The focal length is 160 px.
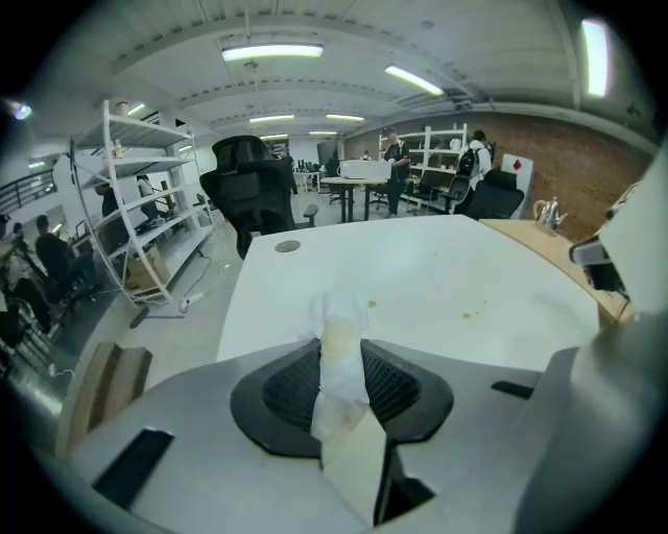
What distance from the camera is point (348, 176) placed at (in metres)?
2.029

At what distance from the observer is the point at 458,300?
0.632 ft

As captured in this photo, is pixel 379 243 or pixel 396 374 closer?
pixel 396 374

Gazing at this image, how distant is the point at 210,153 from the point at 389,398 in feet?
18.833

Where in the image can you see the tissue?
(337, 319)

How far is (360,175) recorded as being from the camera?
79.59 inches

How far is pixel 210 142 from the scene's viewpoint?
293.6cm

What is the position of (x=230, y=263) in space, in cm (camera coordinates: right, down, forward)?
(-143.3, -3.8, 186.6)

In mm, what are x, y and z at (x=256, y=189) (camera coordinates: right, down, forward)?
(-392, -371, 666)

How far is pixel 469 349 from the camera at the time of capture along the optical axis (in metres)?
0.132

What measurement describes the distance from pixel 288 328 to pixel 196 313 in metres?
1.667

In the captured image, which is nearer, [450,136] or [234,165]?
[234,165]

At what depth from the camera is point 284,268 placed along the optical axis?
0.887 ft

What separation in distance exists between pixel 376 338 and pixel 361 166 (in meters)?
2.313

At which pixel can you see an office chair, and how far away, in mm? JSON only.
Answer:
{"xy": [249, 188], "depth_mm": 653}

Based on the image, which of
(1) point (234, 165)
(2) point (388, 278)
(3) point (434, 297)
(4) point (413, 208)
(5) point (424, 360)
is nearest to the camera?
(5) point (424, 360)

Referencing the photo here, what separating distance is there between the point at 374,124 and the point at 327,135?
1.654m

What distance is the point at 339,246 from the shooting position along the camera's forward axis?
0.330m

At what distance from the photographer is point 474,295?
0.198 metres
